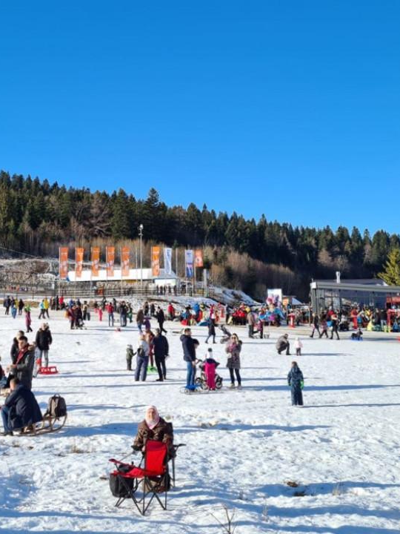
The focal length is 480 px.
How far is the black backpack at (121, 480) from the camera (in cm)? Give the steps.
Opposite edges: (121, 463), (121, 498)
Actual size ≈ 34.7 cm
Size in the image = 498 − 463 = 35 px
Distance from the camera = focal length × actual size / size in the image = 480 × 34.7 / 35 = 475.9 cm
